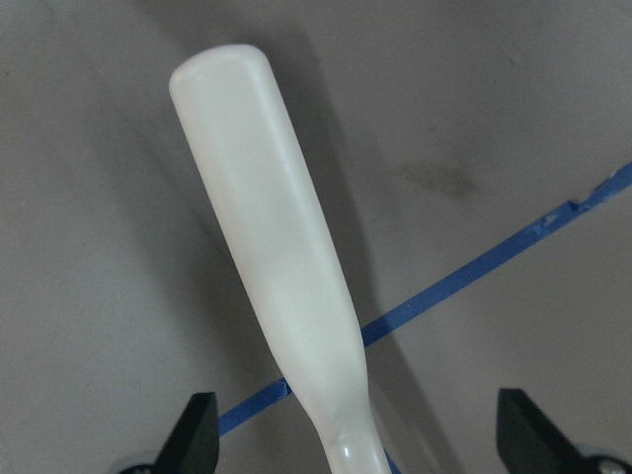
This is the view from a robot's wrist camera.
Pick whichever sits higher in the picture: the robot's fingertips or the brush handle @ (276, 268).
In the picture, the brush handle @ (276, 268) appears higher than the robot's fingertips.

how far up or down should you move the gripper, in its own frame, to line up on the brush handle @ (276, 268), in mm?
Move the gripper 45 millimetres up.

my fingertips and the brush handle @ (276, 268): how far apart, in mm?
About 56 millimetres straight-line.

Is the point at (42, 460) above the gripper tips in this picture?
No.

